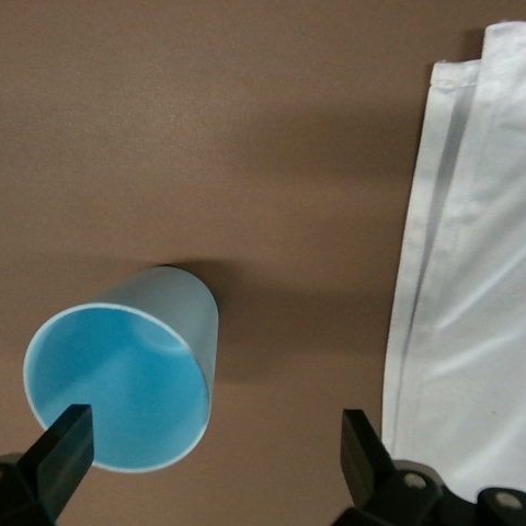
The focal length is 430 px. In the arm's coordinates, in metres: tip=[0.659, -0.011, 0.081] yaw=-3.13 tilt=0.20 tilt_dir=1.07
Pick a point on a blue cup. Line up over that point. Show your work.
Blue cup: at (126, 384)
Where the gripper would land: (241, 336)
Offset right in the image: about -0.057 m
Offset up in the image: about -0.013 m
Image right, in the arm's axes = (cos(yaw), sin(yaw)) = (cos(-3.13), sin(-3.13)) = (-1.000, -0.012)
Image up, in the arm's axes = (-sin(yaw), cos(yaw)) = (0.012, -1.000)
Move = offset right * image right + offset up * image up = -0.057 * (-1.000, -0.012) + (-0.013) * (0.012, -1.000) = (0.057, 0.014) m
New position = tip + move = (0.659, -0.011) + (0.057, 0.014) = (0.716, 0.003) m
Length of the move = sqrt(0.057^2 + 0.014^2) = 0.059 m
Lined up already (within 0.02 m)? 0.059 >= 0.02, so no
